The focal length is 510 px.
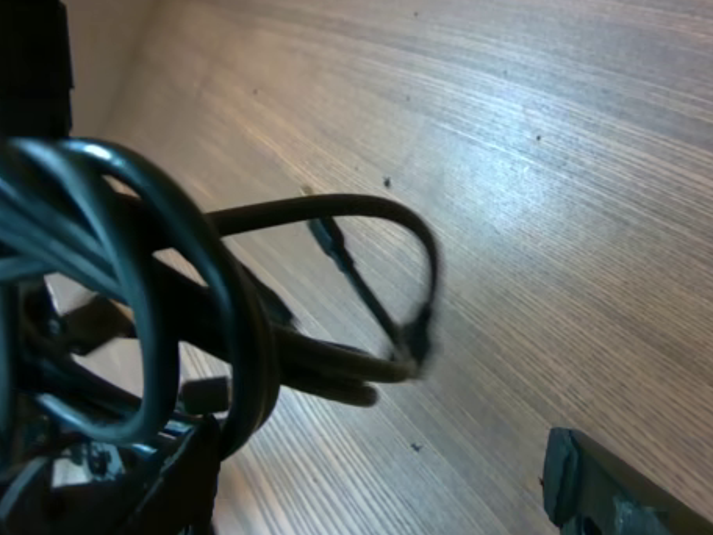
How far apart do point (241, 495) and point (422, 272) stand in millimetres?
259

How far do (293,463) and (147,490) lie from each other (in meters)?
0.366

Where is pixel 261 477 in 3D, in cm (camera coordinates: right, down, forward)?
(-7.9, 17.8, 43.4)

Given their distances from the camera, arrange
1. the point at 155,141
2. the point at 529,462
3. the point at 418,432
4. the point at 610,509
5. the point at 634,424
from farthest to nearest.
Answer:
the point at 155,141
the point at 418,432
the point at 529,462
the point at 634,424
the point at 610,509

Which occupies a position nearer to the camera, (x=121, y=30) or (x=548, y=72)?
(x=548, y=72)

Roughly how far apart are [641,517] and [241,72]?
0.603m

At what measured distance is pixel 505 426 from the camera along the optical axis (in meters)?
0.298

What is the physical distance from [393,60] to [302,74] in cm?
11.8

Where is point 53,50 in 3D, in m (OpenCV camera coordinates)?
(-0.100, -0.072, 0.173)

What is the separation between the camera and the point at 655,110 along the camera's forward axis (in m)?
0.272

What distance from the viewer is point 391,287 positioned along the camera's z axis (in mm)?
377

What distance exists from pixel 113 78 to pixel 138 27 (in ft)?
0.292

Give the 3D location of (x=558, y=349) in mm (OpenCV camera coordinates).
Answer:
(117, 47, 285)

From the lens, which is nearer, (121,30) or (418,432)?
(418,432)

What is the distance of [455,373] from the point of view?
327 millimetres

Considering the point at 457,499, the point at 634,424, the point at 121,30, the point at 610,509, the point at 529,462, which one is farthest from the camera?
the point at 121,30

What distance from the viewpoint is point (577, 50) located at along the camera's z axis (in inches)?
12.24

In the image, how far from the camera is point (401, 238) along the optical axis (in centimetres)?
38.0

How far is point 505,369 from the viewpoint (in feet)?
0.998

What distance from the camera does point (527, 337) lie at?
0.299m

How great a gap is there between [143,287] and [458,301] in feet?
0.897

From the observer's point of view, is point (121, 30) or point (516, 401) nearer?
point (516, 401)

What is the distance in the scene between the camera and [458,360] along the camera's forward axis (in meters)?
0.327
